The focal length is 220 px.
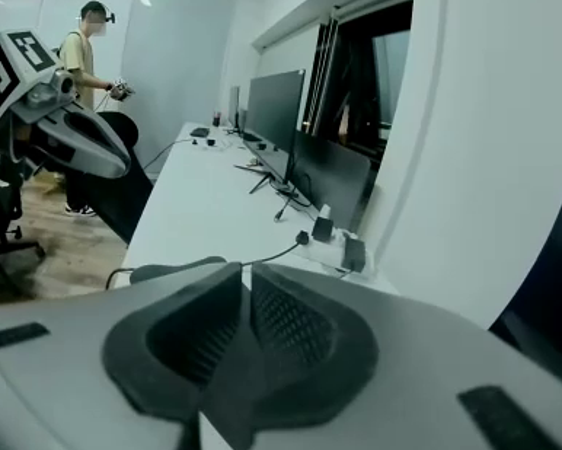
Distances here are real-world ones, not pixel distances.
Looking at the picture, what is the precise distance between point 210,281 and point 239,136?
6.472 ft

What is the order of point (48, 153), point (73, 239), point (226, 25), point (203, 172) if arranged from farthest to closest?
1. point (226, 25)
2. point (73, 239)
3. point (203, 172)
4. point (48, 153)

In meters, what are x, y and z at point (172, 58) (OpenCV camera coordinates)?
(-1.153, -1.725, 1.708)

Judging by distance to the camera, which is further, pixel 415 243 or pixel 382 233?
pixel 382 233

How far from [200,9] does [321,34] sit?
162.5cm

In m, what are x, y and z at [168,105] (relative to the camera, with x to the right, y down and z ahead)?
(-1.247, -1.269, 1.965)

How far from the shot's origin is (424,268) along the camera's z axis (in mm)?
535

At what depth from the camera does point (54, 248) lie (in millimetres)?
1081

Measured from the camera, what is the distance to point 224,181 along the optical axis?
894 mm

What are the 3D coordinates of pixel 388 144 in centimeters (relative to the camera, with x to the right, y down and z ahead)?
(32.0, -21.8, 59.2)

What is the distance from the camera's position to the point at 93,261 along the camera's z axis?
3.821ft

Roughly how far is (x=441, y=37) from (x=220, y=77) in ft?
7.600

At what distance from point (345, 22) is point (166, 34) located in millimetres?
1934

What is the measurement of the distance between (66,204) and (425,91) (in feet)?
8.208

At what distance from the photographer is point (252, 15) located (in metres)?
1.717

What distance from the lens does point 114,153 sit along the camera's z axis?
7.35 inches

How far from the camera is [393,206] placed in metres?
0.607

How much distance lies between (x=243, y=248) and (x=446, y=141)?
56.2cm

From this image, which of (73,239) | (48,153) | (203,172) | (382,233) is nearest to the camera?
(48,153)

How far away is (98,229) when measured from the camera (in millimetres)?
1387

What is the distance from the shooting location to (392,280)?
2.045 ft

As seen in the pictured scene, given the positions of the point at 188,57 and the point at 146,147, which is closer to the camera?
the point at 188,57

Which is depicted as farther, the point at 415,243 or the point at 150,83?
the point at 150,83
